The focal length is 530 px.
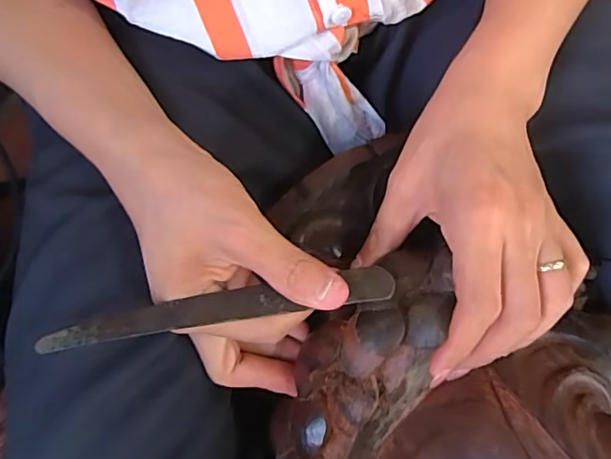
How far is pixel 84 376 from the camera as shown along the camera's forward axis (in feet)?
0.837

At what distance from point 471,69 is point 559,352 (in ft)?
0.484

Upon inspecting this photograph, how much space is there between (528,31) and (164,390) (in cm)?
25.4

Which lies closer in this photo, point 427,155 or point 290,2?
point 427,155

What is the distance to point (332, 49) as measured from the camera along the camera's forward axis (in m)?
0.311

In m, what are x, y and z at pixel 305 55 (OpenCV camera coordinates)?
(0.000, -0.101, 0.311)

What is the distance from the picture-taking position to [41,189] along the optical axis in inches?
11.76

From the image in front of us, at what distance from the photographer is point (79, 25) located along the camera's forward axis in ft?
0.946

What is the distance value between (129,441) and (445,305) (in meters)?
0.159

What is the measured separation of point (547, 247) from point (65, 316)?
0.235 metres

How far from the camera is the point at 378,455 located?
0.279 metres

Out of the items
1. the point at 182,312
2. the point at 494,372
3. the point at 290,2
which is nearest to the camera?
the point at 182,312

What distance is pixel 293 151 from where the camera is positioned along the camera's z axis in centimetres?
35.2

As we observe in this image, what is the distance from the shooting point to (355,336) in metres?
0.251

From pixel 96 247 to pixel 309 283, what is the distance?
0.390 ft

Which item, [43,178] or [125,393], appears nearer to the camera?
[125,393]

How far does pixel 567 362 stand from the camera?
0.843ft

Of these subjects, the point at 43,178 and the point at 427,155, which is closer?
the point at 427,155

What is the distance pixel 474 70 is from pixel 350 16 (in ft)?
0.260

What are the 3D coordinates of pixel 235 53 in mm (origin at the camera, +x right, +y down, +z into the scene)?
(-38, -95, 293)

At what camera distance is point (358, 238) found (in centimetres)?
30.1

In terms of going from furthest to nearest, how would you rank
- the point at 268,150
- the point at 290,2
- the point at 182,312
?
the point at 268,150 → the point at 290,2 → the point at 182,312

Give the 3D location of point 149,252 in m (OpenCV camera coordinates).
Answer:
(-0.068, 0.010, 0.237)
